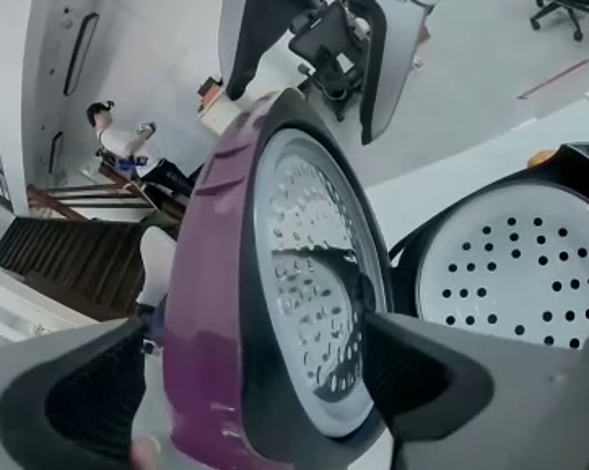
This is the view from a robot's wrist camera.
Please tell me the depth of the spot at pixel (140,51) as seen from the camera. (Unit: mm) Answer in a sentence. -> The estimated depth of the spot at pixel (140,51) from the camera is 1939 mm.
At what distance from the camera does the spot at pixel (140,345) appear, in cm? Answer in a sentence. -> Along the camera's viewing axis, the spot at pixel (140,345) is 9.9 cm out.
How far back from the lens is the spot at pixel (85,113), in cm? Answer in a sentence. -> The estimated depth of the spot at pixel (85,113) from the camera is 238.5 cm.
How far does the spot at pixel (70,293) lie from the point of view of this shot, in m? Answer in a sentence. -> The spot at pixel (70,293) sits 1.585 m from the camera.
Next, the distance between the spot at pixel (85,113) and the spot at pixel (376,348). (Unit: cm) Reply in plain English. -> Straight-line distance, the spot at pixel (85,113) to the spot at pixel (376,348): 408.2 cm.
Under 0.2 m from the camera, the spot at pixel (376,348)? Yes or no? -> yes
